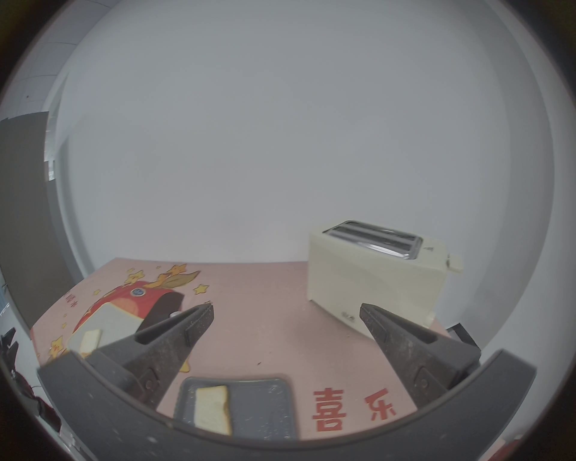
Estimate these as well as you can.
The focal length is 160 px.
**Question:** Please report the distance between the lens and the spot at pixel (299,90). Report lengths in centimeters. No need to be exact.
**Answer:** 33 cm

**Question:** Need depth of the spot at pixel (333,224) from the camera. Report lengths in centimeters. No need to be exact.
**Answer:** 30 cm

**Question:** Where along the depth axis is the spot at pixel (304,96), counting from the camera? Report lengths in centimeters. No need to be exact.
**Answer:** 33 cm

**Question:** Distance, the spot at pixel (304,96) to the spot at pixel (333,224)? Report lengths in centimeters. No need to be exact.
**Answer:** 34 cm

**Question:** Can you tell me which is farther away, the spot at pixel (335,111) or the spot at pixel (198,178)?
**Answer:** the spot at pixel (198,178)

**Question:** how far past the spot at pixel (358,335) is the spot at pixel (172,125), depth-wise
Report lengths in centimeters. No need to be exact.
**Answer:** 13 cm

